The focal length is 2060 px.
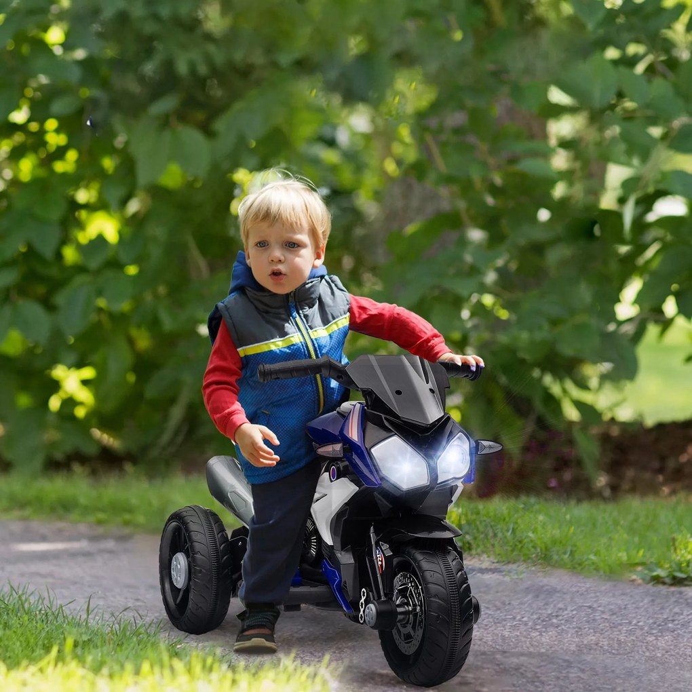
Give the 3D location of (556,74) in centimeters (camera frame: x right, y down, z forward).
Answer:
(111, -143, 1087)

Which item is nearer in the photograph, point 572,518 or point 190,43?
point 572,518

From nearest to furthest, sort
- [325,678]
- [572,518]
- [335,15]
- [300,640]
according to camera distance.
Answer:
[325,678] → [300,640] → [572,518] → [335,15]

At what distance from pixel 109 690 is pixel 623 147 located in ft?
20.2

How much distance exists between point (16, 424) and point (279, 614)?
6.23m

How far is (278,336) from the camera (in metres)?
6.33

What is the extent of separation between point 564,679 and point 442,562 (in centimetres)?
53

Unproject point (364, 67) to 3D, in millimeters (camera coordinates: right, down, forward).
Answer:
(104, -1549, 11453)

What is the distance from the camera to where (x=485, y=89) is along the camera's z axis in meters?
11.0

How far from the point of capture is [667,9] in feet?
33.8

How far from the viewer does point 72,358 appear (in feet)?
40.1

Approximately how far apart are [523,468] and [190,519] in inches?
199

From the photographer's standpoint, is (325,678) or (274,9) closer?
(325,678)

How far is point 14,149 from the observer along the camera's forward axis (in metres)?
12.6

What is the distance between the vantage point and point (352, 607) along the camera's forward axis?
6227 mm

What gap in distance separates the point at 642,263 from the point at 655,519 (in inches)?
89.7

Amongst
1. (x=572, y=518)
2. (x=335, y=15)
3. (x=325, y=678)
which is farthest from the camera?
(x=335, y=15)

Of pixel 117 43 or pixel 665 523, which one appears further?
pixel 117 43

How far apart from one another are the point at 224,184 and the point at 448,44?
6.12 feet

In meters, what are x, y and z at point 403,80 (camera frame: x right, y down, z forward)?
(0.33, -1.54, 11.91)

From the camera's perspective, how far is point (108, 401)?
12.5 meters

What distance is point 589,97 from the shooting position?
9930 millimetres

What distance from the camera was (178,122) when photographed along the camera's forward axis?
1205cm
